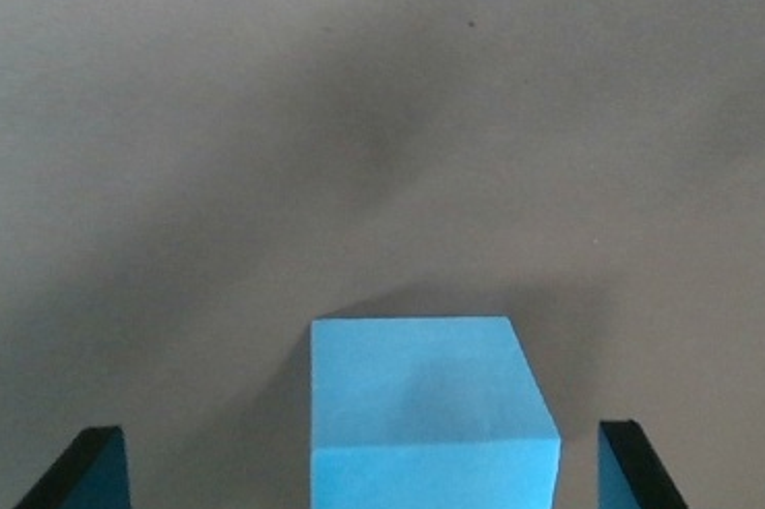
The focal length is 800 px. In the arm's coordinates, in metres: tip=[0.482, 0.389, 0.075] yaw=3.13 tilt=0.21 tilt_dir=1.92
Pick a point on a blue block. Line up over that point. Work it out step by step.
Blue block: pixel (433, 427)
Where the gripper would land: (357, 265)
Error right in the image ~ 0.016 m
Error up in the image ~ -0.014 m
Image right, in the arm's axes = (cos(yaw), sin(yaw)) = (cos(3.13), sin(3.13)) = (-1.000, 0.012)
Image up, in the arm's axes = (-sin(yaw), cos(yaw)) = (-0.012, -1.000)
Move = error right * image right + error up * image up = 0.016 * (-1.000, 0.012) + (-0.014) * (-0.012, -1.000) = (-0.016, 0.014) m
Target = tip + move = (0.482, 0.389) + (-0.016, 0.014) = (0.466, 0.403) m
Distance to move = sqrt((-0.016)**2 + 0.014**2) = 0.021 m
Lined up before the move (within 0.02 m)? 0.021 >= 0.02, so no
